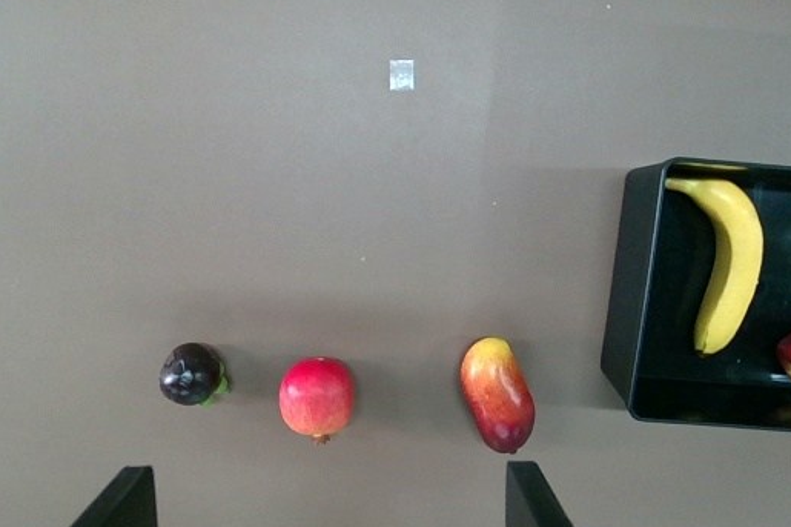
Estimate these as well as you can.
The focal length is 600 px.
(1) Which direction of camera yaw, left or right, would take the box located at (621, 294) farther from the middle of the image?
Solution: Left
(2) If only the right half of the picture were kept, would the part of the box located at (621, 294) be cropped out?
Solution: No
